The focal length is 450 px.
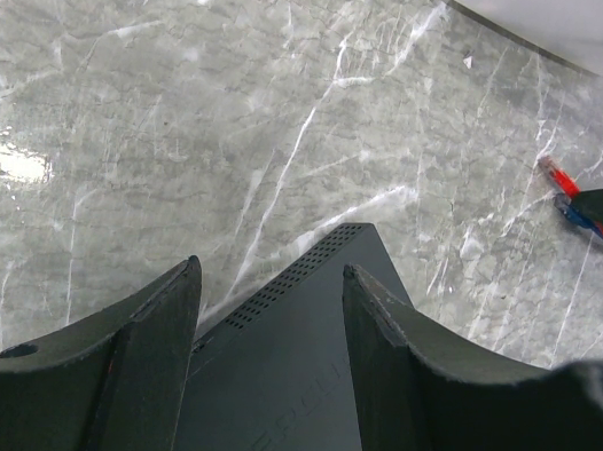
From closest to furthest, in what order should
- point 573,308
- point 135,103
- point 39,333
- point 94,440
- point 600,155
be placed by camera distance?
1. point 94,440
2. point 39,333
3. point 135,103
4. point 573,308
5. point 600,155

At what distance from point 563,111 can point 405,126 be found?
0.624ft

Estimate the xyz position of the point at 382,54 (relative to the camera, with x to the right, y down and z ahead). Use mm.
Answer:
(49, -104, 271)

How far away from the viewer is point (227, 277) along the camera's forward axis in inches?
8.50

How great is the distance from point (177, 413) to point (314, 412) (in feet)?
0.34

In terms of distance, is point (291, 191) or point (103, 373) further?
point (291, 191)

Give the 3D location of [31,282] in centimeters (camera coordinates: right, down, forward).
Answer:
(-10.6, 2.2, 17.1)

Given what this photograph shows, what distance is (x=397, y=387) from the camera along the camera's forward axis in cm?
7.8

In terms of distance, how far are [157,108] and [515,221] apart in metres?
0.27

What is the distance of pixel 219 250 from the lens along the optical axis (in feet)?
0.70

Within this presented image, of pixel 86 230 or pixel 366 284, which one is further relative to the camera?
pixel 86 230

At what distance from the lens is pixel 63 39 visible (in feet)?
0.58

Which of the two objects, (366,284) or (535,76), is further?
(535,76)

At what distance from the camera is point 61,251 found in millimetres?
177

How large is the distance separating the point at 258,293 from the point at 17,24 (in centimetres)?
15.2

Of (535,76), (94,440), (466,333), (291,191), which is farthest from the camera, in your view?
(535,76)

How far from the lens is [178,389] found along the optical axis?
123 mm

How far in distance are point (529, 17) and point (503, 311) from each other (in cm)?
20.6

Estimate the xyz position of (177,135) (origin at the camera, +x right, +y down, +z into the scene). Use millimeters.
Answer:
(-57, -41, 203)

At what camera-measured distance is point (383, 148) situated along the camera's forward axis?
27.1 centimetres

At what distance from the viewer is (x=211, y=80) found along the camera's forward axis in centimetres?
21.2

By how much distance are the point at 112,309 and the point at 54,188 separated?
102 mm

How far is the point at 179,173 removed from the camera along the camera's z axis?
20.4 centimetres
